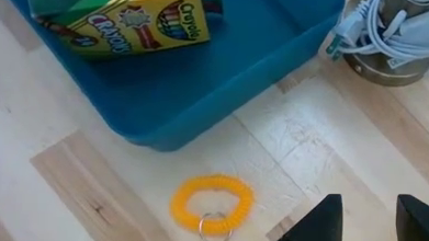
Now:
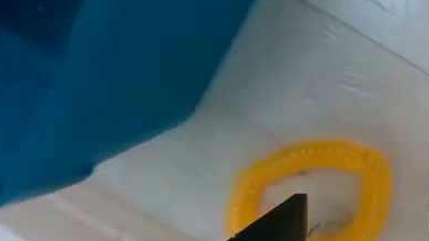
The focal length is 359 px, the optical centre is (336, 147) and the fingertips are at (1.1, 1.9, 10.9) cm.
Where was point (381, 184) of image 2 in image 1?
[248, 203]
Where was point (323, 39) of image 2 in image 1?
[246, 143]
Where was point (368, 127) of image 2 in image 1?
[251, 180]
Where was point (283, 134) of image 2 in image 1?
[214, 171]
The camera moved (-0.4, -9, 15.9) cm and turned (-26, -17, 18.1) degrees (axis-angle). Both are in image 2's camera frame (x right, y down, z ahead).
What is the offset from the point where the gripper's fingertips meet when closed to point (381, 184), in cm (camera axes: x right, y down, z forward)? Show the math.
Same point in image 1: (248, 203)
Lens distortion: small
Without the rotation = (248, 203) rotated by (26, 17, -18.1) degrees = (351, 46)
Shift in y = 46 - 184 = -138 px
Pixels from centre = 46 - 147 = -101 px
Depth = (focal length * move down - pixels from centre * move ahead) / shift = (359 * (-9) - (-101) * 15.9) / (-138) = (-3231 - (-1605.9)) / (-138) = -1625.1 / (-138) = 11.8 cm
Right of the camera = (x - centre x) * depth / focal length = (381 - 336) * 11.8 / 359 = 1.5 cm
Down from the camera = (y - centre y) * depth / focal length = (184 - 147) * 11.8 / 359 = 1.2 cm
Offset = (right, down, depth) - fingertips = (1.5, 1.2, 11.8) - (1.1, 1.9, 10.9) = (0.4, -0.7, 0.9) cm
Would the fingertips close on that exact spot? maybe
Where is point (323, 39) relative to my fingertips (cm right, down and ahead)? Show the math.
Same point in image 1: (246, 143)
Lens distortion: small
Without the rotation = (246, 143) rotated by (26, 17, -18.1) degrees = (327, -14)
Shift in y = -14 - 39 = -53 px
Pixels from centre = -14 - 147 = -161 px
Depth = (focal length * move down - pixels from centre * move ahead) / shift = (359 * (-9) - (-161) * 15.9) / (-53) = (-3231 - (-2559.9)) / (-53) = -671.1 / (-53) = 12.7 cm
Right of the camera = (x - centre x) * depth / focal length = (323 - 336) * 12.7 / 359 = -0.5 cm
Down from the camera = (y - centre y) * depth / focal length = (39 - 147) * 12.7 / 359 = -3.8 cm
Offset = (right, down, depth) - fingertips = (-0.5, -3.8, 12.7) - (1.1, 1.9, 10.9) = (-1.6, -5.7, 1.8) cm
Would the fingertips close on that exact spot? no
